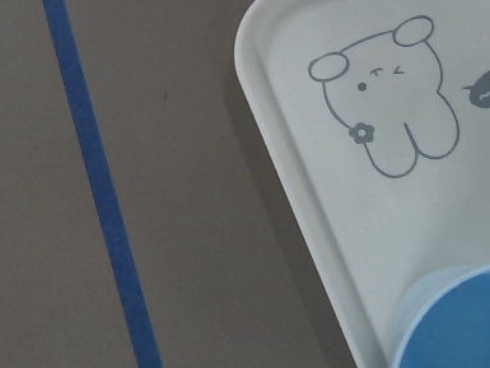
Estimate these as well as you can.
Quick check: is the rabbit drawing less than 22 mm wide? Answer yes or no.
No.

what sideways direction should the rabbit drawing move in to be centred in the image horizontally?
Left.

